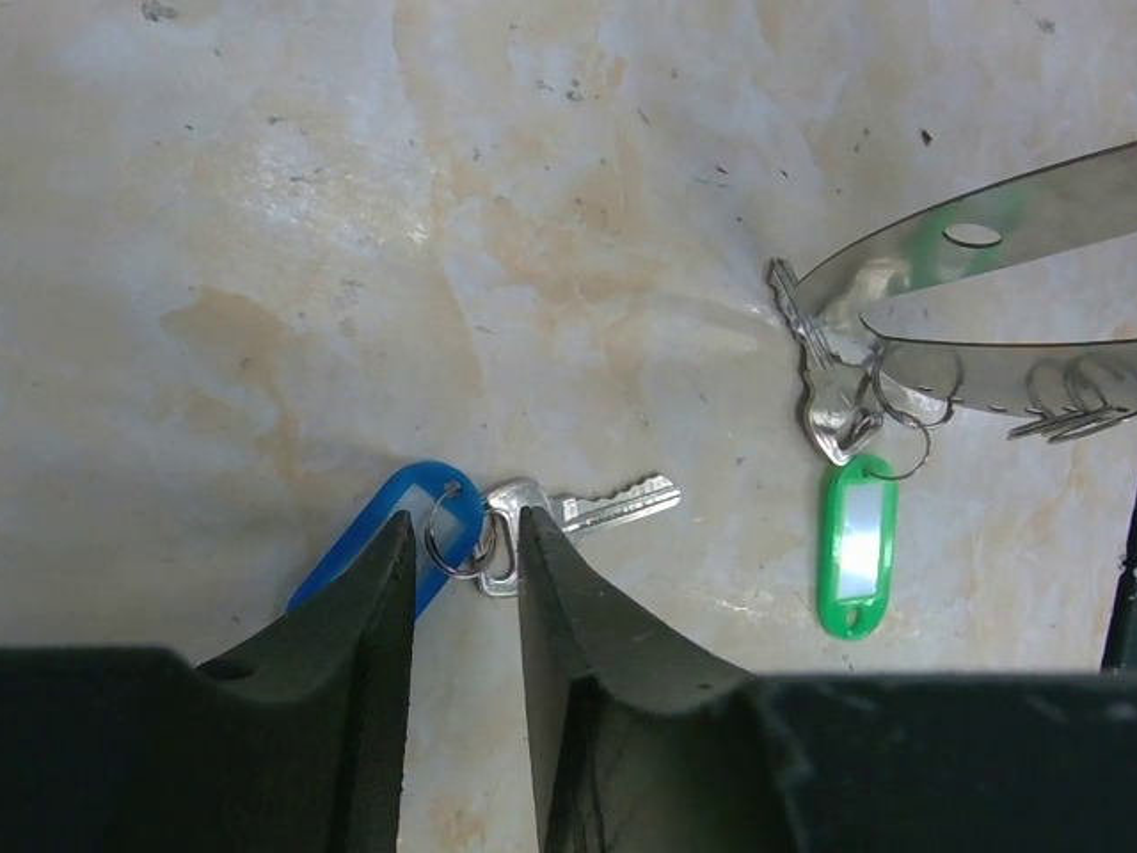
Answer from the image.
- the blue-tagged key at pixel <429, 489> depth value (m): 0.157
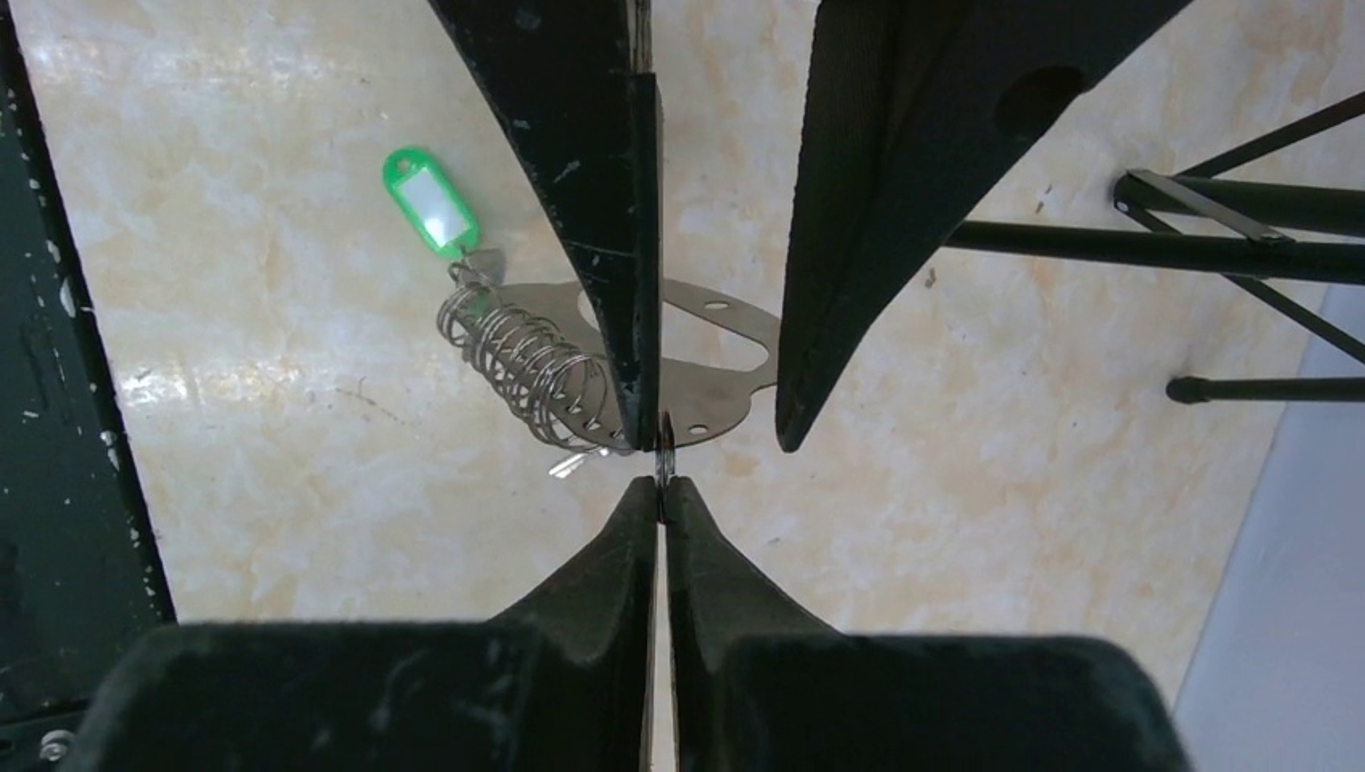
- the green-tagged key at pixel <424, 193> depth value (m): 0.284
